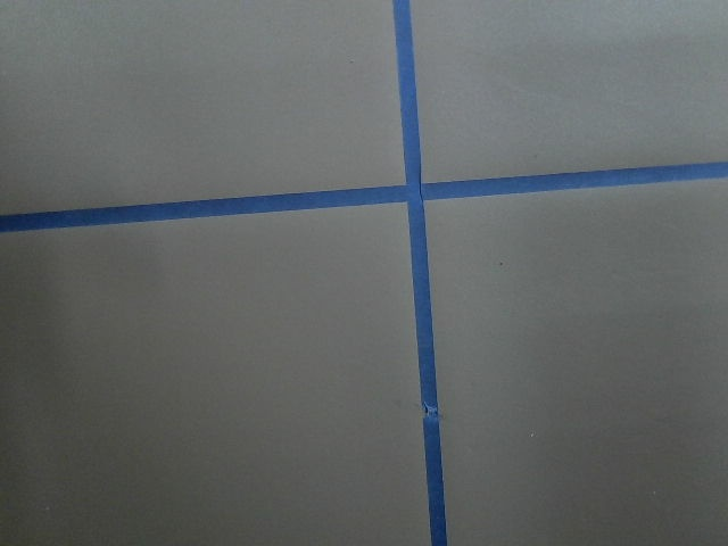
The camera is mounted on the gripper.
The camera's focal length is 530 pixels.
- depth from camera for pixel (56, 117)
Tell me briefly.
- Looks like 31.1cm.
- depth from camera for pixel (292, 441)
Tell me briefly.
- Looks like 32.7cm.
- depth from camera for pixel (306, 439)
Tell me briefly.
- Looks like 32.7cm.
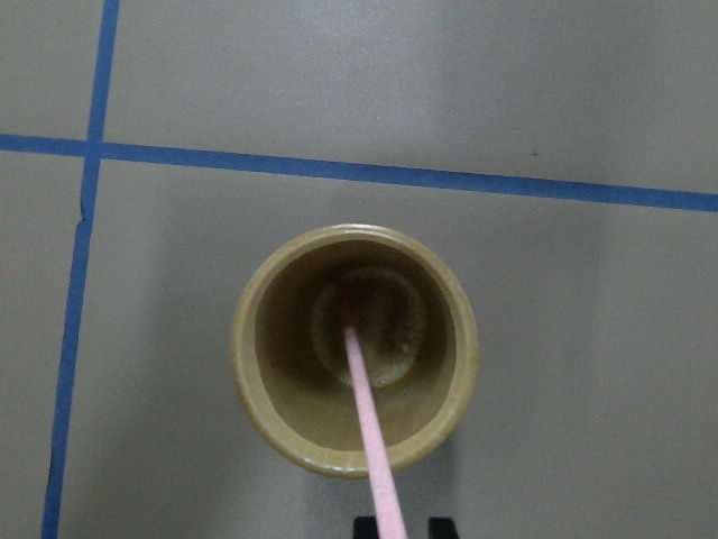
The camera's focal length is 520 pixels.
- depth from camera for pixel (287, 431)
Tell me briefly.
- Looks like 17.5cm.
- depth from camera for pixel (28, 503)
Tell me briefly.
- Looks like 30.6cm.
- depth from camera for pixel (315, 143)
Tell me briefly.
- Looks like 30.2cm.
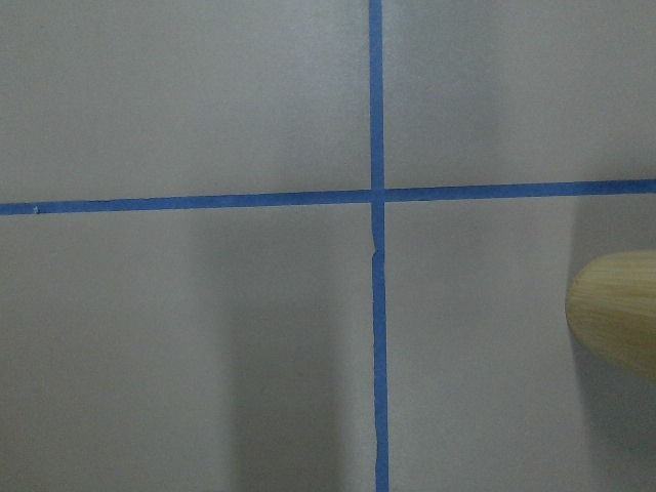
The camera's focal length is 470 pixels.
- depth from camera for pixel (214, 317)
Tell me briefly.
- Looks like 36.7cm.
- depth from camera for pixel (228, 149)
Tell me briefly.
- Looks like 37.2cm.
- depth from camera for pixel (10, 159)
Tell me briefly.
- Looks like 39.3cm.
